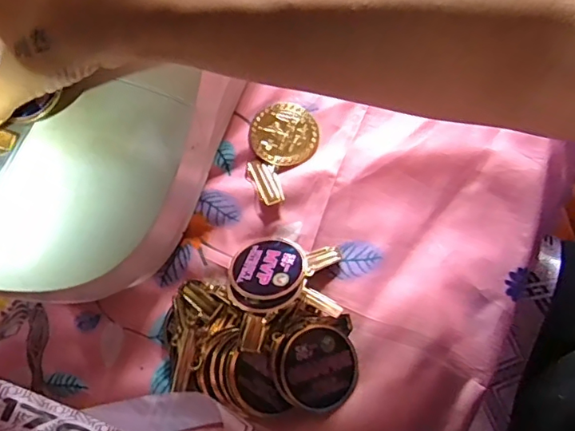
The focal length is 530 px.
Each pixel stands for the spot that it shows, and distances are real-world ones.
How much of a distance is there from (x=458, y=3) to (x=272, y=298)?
19.5 cm

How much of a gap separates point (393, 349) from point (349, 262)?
0.06 m

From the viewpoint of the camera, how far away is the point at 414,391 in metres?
0.32

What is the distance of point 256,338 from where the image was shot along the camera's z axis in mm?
314

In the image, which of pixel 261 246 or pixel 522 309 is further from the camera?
pixel 522 309

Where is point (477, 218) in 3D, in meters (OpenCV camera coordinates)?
(0.129, 0.002, 0.357)

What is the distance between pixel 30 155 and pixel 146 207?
7.2 centimetres

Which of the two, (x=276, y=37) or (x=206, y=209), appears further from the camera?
(x=206, y=209)

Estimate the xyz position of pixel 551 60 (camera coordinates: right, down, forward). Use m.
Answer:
(0.128, -0.075, 0.255)

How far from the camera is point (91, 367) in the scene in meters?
0.33

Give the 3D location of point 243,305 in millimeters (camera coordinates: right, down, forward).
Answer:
(-28, 57, 331)

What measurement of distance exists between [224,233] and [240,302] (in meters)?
0.06

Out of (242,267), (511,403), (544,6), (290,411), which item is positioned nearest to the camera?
(544,6)

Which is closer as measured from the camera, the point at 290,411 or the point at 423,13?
the point at 423,13

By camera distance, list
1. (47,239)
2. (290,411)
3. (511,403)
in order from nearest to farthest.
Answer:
(47,239) → (290,411) → (511,403)

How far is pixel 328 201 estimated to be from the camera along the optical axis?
36.5 cm

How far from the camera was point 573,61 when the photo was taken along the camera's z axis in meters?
0.25

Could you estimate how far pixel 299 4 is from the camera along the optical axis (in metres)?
0.25

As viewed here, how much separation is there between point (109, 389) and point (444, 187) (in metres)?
0.26

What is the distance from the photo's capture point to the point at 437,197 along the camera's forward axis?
0.36m

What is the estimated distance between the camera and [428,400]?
320mm

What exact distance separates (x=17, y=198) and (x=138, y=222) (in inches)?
2.62

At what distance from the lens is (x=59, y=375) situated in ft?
1.10
